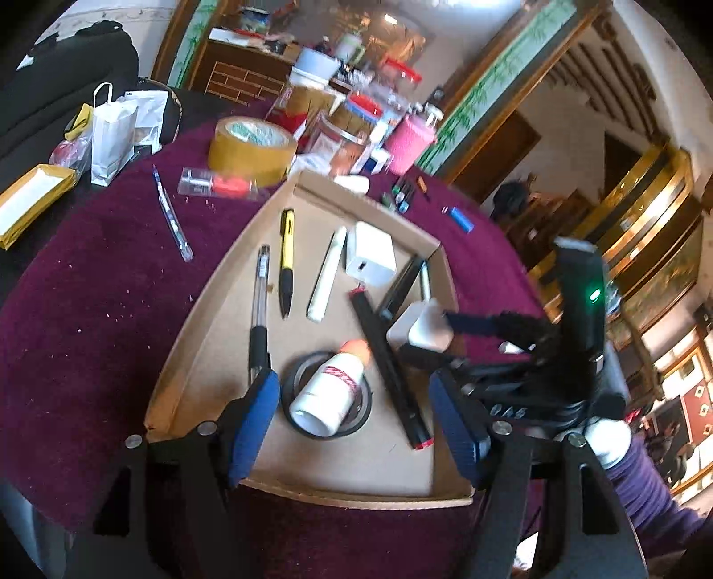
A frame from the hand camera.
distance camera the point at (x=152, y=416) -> ~93 millimeters
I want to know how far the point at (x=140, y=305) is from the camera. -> ~145 millimeters
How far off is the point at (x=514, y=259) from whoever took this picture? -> ~765 millimeters
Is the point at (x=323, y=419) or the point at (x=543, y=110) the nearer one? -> The point at (x=323, y=419)
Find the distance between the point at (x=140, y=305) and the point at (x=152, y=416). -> ~90 millimeters
